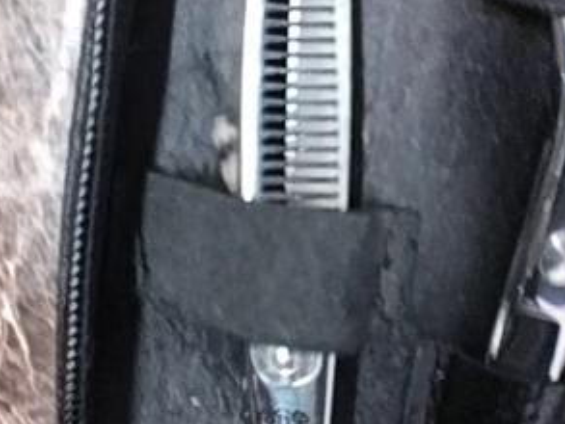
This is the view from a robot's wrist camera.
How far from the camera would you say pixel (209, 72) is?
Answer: About 0.086 m.
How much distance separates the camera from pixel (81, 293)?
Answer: About 0.092 m.
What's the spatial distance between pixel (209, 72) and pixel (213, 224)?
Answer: About 0.020 m.
